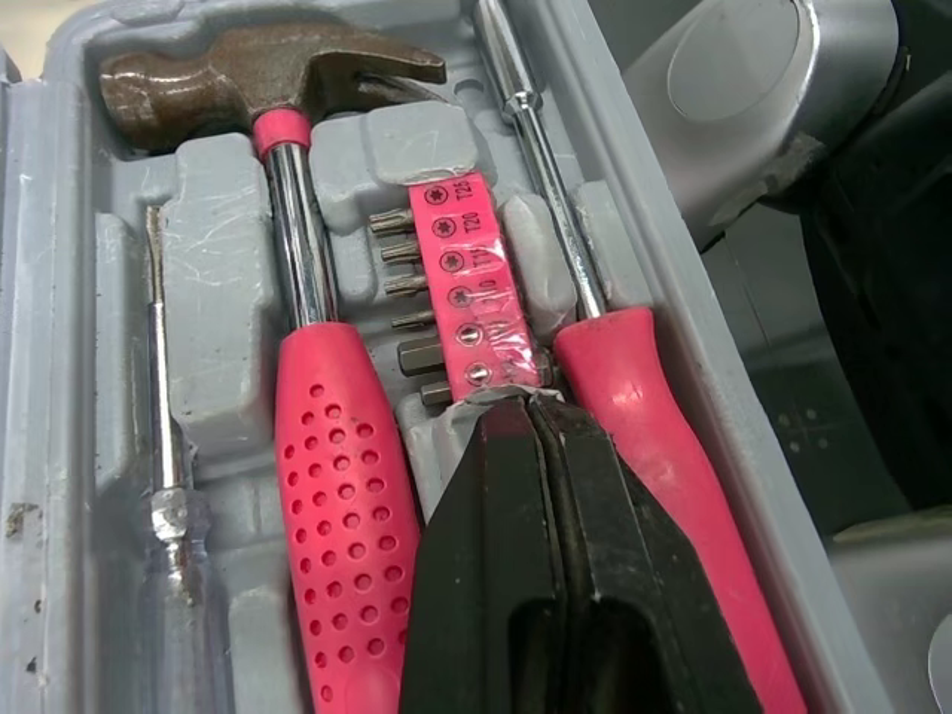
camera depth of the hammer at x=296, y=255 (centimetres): 11.4
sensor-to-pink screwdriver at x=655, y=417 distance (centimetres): 9.7
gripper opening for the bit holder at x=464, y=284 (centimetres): 1.6
